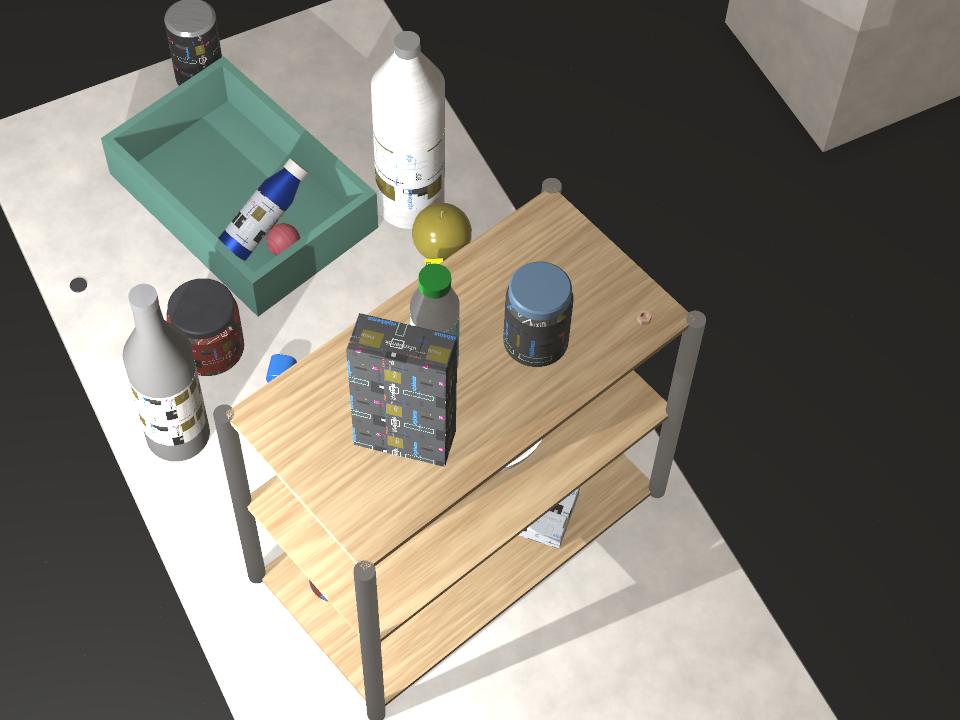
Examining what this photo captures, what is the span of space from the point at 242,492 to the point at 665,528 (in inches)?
20.59

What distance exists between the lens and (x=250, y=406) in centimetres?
174.1

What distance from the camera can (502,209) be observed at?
2.331 meters

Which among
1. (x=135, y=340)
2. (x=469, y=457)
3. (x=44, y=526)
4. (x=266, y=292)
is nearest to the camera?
(x=469, y=457)

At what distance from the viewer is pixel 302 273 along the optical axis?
2.247m

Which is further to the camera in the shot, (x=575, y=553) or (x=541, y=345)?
(x=575, y=553)

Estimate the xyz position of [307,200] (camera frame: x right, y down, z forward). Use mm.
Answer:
(-223, -206, 2328)

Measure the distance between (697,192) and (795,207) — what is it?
0.169 meters

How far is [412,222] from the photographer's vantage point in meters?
2.300

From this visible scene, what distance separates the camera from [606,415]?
6.417 feet

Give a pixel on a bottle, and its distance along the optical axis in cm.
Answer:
(408,132), 214.2 cm

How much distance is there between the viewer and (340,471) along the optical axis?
1707mm

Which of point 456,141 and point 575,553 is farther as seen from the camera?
point 456,141

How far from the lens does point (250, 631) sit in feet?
6.638

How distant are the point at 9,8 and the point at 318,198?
4.061 ft

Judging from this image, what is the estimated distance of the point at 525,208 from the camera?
6.133 ft

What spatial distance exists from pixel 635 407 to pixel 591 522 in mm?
194

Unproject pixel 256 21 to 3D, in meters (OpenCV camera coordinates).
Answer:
(-0.407, -0.617, 3.287)
